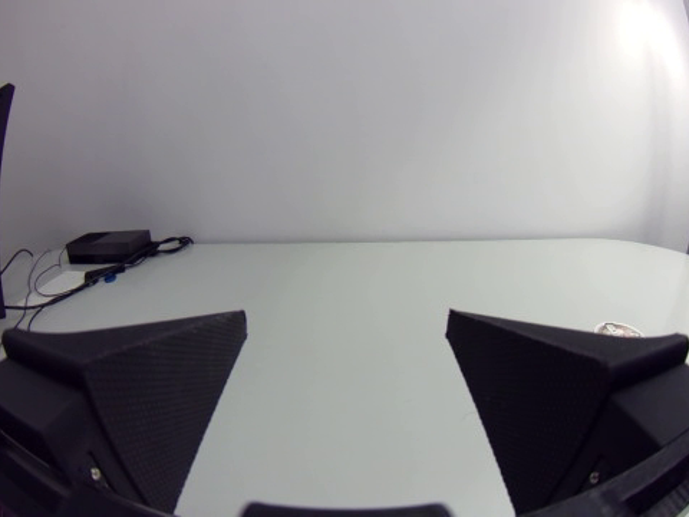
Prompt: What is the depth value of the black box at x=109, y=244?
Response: ~64.2 cm

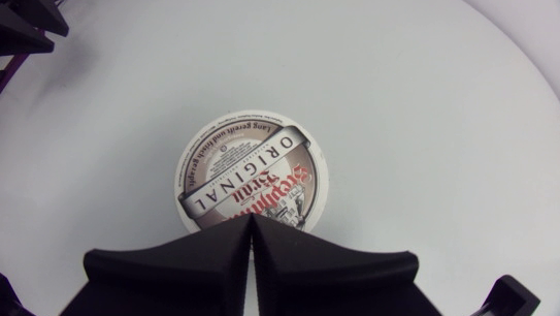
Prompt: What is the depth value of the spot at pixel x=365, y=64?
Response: ~18.2 cm

